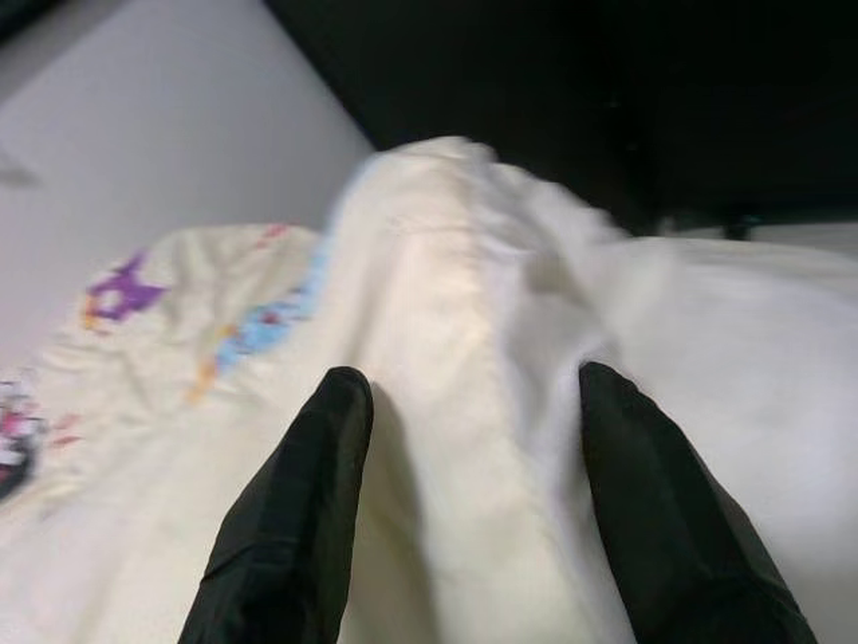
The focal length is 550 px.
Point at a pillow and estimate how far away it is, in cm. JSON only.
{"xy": [699, 577], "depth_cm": 6.3}
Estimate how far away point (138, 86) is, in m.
0.837
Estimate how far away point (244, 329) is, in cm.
51.8
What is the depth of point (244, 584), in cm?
6.0
